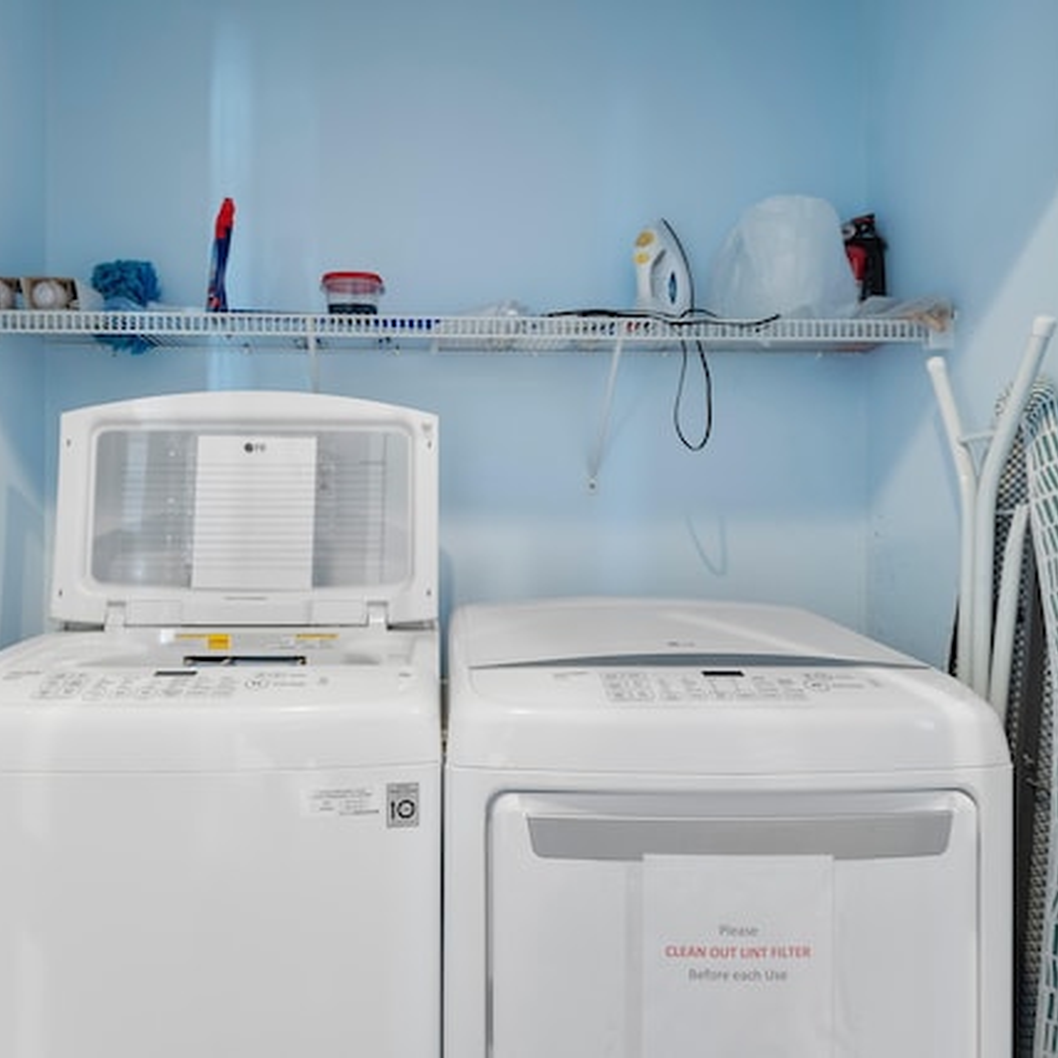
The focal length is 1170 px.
Input: Say which is nearer to the lens: the dryer door handle or the white wire shelf.
Output: dryer door handle
Input: How far away does the washer lid at column 246, row 511 sit from the point where this was shot in m?
Output: 1.66
Input: Which is closer to the camera if you compare the spot at pixel column 843, row 519 and the spot at pixel column 390, row 600?
Output: spot at pixel column 390, row 600
Input: Where along the depth axis is the black cable, counting from the camera in m?
Output: 2.06
Input: I want to know how far the spot at pixel column 454, row 288 is from the camera. (Unit: m)
Output: 2.05
Input: What's the depth to the spot at pixel column 776, row 115 in m?
Output: 2.05
